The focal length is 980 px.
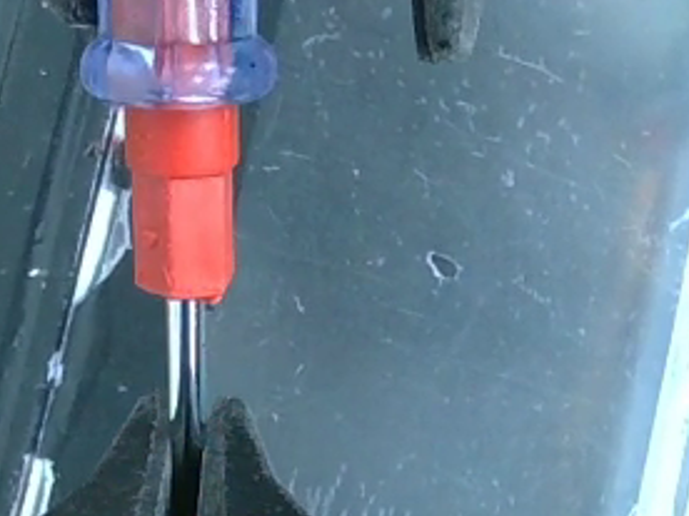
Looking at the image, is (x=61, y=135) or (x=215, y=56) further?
(x=61, y=135)

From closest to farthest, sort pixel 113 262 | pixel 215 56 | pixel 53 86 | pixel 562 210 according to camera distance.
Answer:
pixel 215 56 → pixel 53 86 → pixel 113 262 → pixel 562 210

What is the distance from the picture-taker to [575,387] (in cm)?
58.2

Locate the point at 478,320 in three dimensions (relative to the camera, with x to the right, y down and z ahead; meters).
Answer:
(0.067, 0.032, 0.506)

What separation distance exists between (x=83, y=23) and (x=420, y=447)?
398 millimetres

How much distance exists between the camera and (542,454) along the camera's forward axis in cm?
56.1

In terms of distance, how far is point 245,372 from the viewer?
1.289 ft

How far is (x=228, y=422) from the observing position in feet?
0.424

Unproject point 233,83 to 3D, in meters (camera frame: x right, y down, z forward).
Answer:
(-0.011, -0.017, 0.098)

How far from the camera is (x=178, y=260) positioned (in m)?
0.106

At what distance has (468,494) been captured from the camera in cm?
51.3

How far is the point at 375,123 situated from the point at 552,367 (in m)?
0.201

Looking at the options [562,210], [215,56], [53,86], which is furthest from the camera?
[562,210]

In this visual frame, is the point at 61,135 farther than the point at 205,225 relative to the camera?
Yes

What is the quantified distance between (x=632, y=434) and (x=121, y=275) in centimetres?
40.6

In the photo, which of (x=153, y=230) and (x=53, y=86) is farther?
(x=53, y=86)

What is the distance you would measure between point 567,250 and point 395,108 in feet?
0.543

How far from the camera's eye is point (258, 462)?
113mm

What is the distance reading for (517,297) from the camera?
1.742 ft

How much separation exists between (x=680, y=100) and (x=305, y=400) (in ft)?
1.163

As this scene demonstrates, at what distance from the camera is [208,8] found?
9.6 centimetres

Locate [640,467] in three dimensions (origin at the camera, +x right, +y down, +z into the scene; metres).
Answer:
(0.189, 0.136, 0.647)

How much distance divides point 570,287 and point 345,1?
23.2cm
